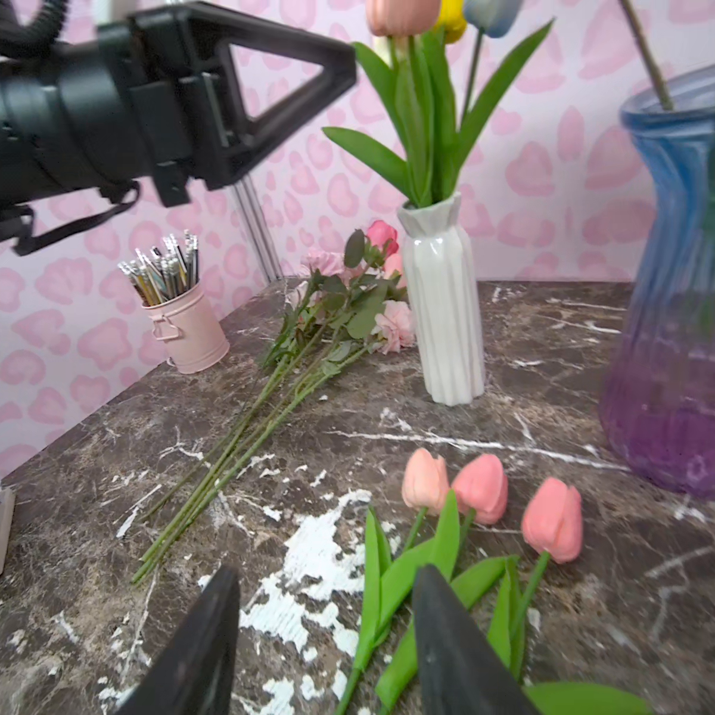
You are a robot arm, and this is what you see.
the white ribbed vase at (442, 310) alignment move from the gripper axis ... 10.1 centimeters to the right and 3.2 centimeters down.
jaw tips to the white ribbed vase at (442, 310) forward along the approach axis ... 26.5 centimeters.
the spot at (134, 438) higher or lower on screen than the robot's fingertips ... Higher.
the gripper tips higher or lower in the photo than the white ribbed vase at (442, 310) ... Lower.
